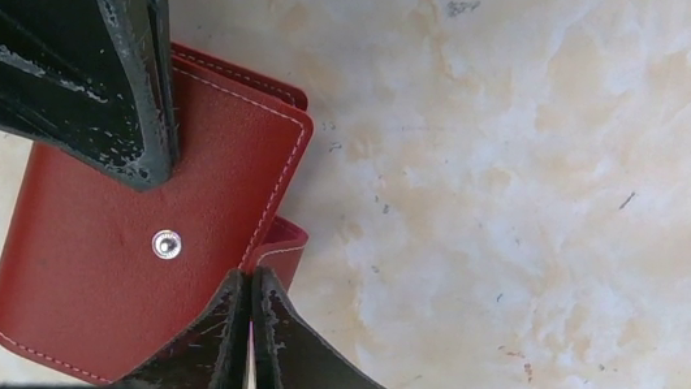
tool tip to the card holder at <119, 258>, distance please About 4.4 centimeters from the card holder at <119, 258>.
